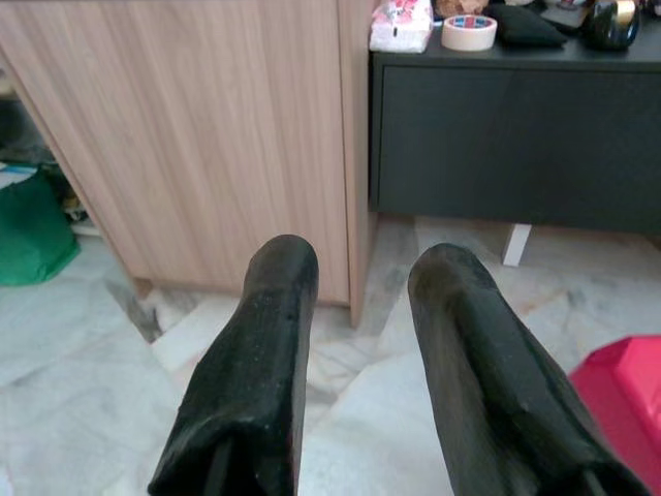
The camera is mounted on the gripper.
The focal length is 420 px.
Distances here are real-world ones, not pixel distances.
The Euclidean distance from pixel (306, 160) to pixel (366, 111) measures 16.9 cm.
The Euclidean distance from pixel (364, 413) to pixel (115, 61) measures 75.8 cm.
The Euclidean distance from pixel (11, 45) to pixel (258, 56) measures 40.4 cm.
